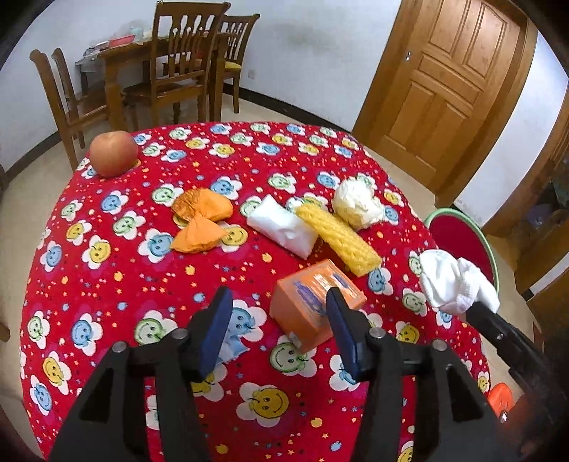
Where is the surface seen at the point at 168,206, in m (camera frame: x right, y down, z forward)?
(-0.127, -0.032, 0.220)

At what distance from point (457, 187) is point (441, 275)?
1.65 m

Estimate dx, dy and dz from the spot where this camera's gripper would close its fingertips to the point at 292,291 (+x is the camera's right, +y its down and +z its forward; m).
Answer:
(0.007, 0.002, 0.009)

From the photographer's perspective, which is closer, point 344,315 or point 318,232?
point 344,315

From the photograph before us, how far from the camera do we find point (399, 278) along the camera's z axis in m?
0.22

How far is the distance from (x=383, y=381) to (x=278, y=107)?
2105 mm

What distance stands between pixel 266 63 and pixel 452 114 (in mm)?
1625

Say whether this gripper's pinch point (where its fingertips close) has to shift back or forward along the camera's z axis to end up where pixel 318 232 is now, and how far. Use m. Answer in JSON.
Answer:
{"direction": "forward", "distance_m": 0.044}

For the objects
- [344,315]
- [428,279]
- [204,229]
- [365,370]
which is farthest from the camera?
[204,229]

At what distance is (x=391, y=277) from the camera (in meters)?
0.22

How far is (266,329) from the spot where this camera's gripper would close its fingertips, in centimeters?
5.3

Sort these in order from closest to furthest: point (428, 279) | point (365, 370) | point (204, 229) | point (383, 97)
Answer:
point (365, 370) → point (428, 279) → point (204, 229) → point (383, 97)

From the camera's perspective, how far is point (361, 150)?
1.321 ft

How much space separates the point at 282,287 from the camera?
5.52 inches

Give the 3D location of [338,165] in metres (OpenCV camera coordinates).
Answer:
(0.092, -0.115, 0.338)

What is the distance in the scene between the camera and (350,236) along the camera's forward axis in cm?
17.9

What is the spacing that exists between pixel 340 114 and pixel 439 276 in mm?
1734

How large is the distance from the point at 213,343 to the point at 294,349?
0.10 meters

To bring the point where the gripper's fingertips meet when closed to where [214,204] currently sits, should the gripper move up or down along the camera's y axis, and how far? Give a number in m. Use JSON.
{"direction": "up", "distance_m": 0.065}

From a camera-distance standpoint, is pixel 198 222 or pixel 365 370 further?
pixel 198 222

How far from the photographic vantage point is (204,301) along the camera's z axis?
167 mm

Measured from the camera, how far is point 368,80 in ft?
3.94

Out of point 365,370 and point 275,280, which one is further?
point 275,280

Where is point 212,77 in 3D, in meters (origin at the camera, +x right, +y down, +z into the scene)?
(-0.451, -1.016, 1.091)

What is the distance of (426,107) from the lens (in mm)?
1191

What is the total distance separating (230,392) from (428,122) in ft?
6.25

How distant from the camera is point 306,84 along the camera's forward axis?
4.903ft
